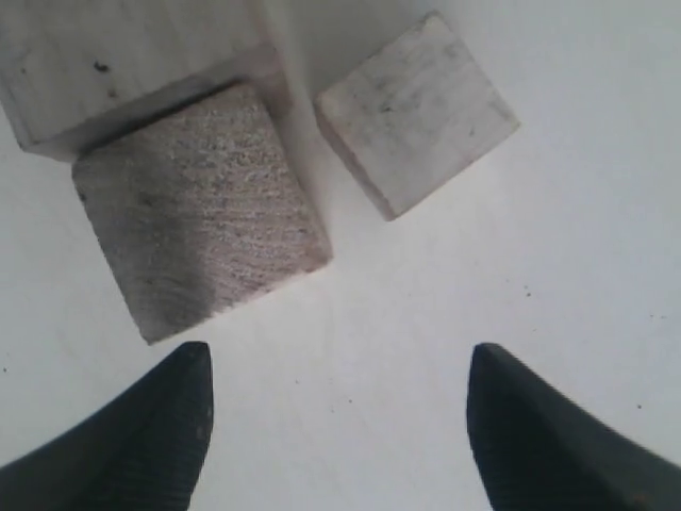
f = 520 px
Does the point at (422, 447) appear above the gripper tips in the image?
no
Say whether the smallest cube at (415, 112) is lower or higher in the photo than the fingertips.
higher
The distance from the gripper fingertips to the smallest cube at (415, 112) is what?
7 cm
